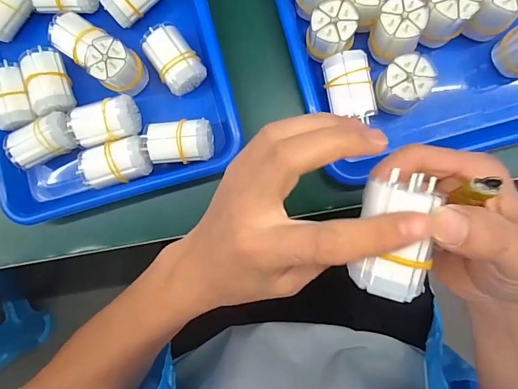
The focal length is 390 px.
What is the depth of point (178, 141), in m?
0.345
